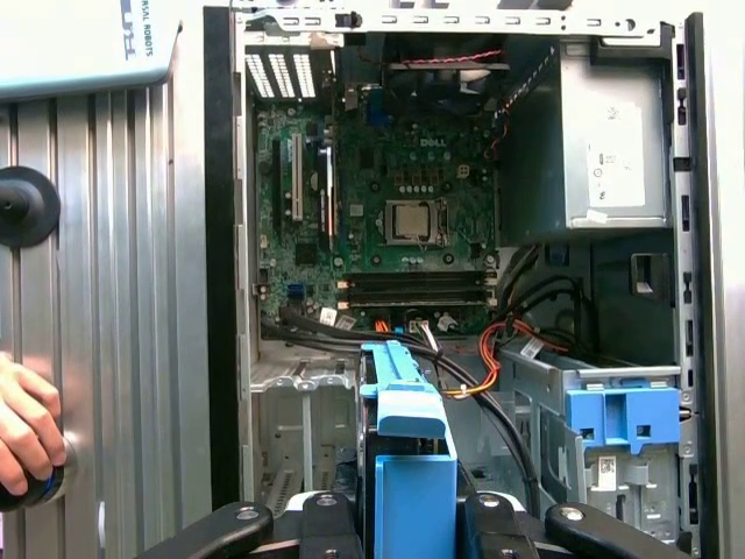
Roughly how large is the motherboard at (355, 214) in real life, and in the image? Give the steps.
True span: about 24.3 cm
Edge pixels: (260, 214), (496, 214)
Span in pixels = 496 - 260 = 236 px
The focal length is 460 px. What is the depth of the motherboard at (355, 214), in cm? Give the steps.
Distance = focal length * true span / span in pixels = 460 * 24.3 / 236 = 47.4 cm
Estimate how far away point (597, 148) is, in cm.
34.0
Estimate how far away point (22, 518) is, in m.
0.468
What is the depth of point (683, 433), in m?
0.330
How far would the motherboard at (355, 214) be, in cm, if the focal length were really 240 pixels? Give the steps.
Distance = focal length * true span / span in pixels = 240 * 24.3 / 236 = 24.7 cm
